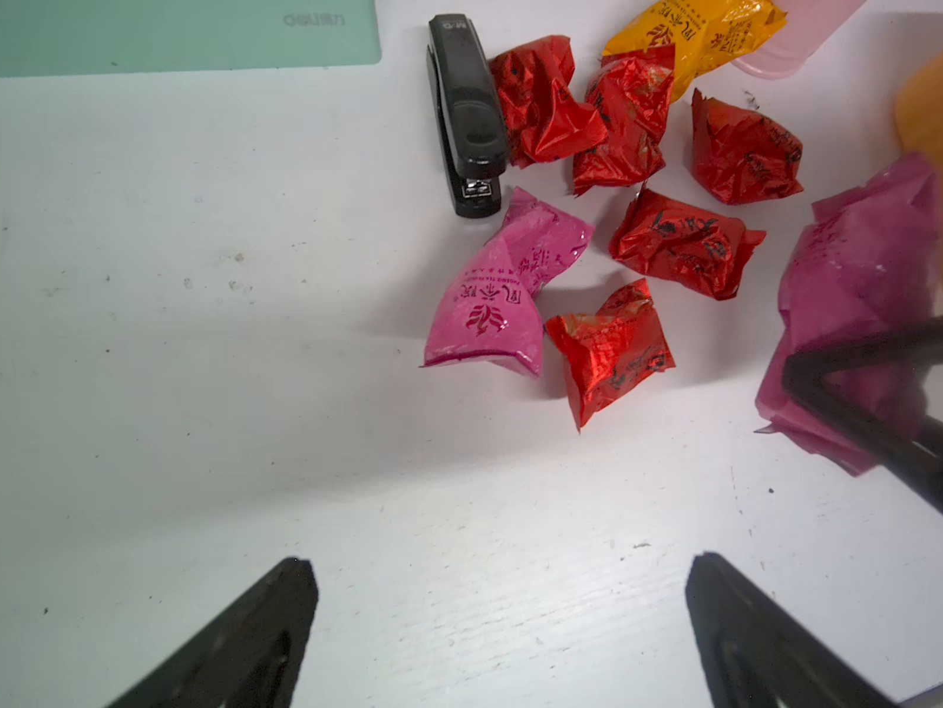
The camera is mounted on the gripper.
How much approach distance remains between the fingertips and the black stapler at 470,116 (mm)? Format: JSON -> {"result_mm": 174}
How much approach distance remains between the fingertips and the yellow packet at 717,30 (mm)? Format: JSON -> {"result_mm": 245}
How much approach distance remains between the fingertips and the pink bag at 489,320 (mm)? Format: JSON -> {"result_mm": 95}
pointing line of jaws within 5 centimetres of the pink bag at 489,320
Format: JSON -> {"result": true}
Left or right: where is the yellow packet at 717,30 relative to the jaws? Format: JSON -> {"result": "right"}
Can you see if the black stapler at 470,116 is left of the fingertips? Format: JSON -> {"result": true}
